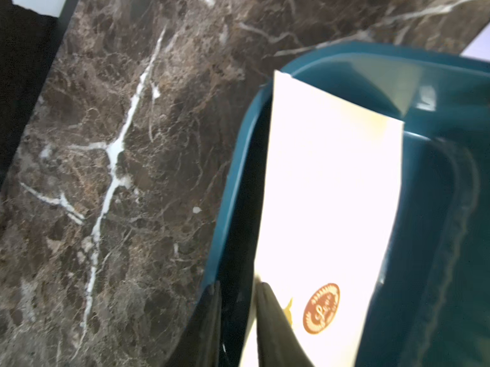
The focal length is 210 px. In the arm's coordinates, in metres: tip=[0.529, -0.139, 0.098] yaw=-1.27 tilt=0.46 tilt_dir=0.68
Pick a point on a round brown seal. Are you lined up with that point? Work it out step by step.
Round brown seal: pixel (323, 304)
Spot straight below the gripper: (251, 234)
Gap right in the picture ≈ 0.044 m
Gap up in the picture ≈ -0.022 m
Picture right, in the arm's axes = (cos(yaw), sin(yaw)) = (cos(-1.27), sin(-1.27)) = (0.296, -0.955)
Picture up, in the arm's axes = (-sin(yaw), cos(yaw)) = (0.955, 0.296)
Move = gap right * picture right + gap up * picture up = 0.044 * (0.296, -0.955) + (-0.022) * (0.955, 0.296) = (-0.008, -0.049) m
New position = tip + move = (0.529, -0.139) + (-0.008, -0.049) = (0.521, -0.188) m
Distance to move = sqrt((-0.008)^2 + (-0.049)^2) = 0.050 m
Lined up (within 0.02 m)? 0.050 >= 0.02, so no
